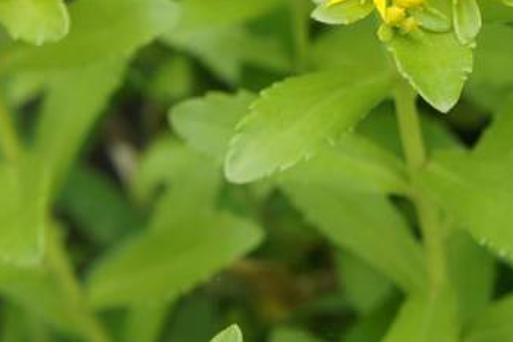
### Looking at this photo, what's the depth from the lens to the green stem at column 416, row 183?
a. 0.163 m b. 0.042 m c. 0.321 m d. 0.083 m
c

